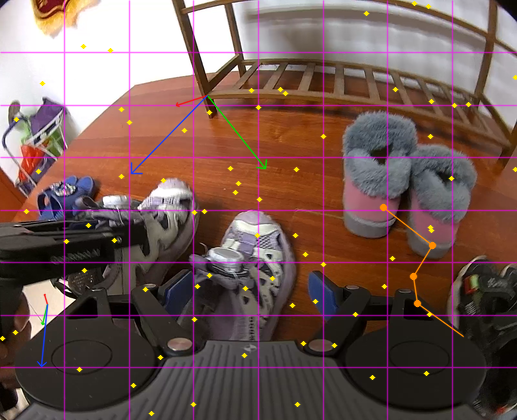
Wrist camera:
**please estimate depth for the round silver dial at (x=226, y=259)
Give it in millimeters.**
187 millimetres

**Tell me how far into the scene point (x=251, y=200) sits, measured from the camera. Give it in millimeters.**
330 millimetres

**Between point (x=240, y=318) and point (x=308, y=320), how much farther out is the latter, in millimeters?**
38 millimetres

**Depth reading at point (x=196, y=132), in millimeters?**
458 millimetres

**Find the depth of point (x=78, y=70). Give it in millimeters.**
764 millimetres

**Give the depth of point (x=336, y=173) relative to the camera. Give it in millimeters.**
335 millimetres

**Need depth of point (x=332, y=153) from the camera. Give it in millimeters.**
360 millimetres

